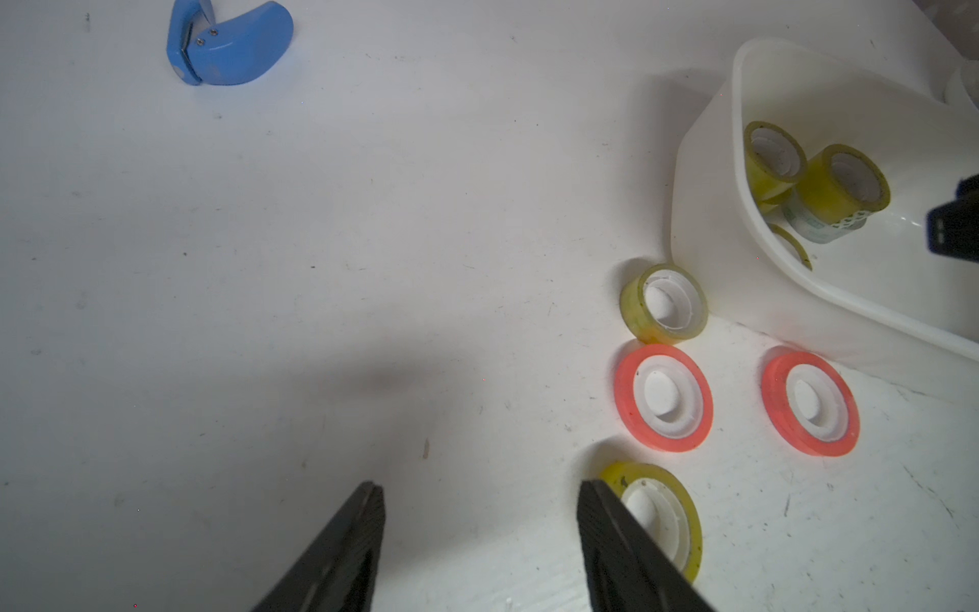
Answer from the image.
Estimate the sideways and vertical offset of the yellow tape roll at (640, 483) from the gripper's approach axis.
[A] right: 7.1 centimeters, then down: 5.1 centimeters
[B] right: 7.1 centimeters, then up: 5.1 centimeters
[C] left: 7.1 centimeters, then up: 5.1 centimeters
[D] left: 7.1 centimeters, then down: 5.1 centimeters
A
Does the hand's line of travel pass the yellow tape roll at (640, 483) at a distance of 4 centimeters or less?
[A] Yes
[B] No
B
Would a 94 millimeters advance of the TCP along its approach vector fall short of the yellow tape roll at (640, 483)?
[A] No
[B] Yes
A
